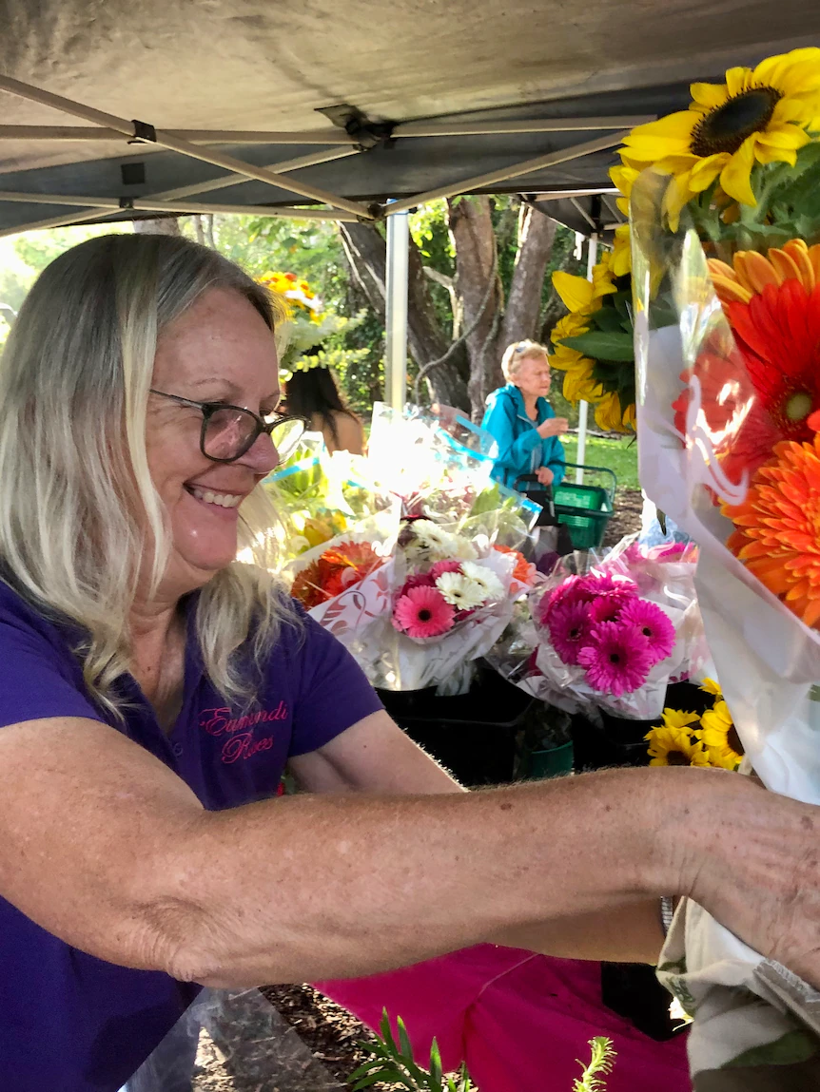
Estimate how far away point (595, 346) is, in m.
0.778
